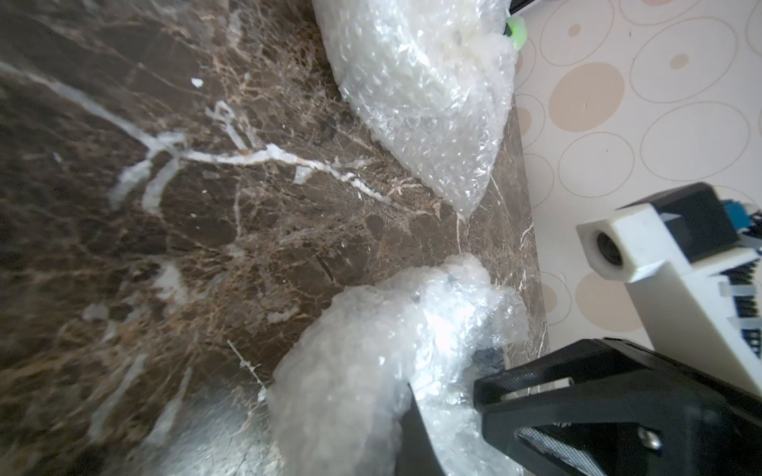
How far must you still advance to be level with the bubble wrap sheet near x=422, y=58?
About 77mm along the axis.
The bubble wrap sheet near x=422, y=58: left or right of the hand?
Looks like right.
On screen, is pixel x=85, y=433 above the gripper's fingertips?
No.
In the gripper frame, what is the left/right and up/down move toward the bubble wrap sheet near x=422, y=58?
The gripper should go 20mm to the right and 101mm up.
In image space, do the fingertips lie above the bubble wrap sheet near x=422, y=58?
No.
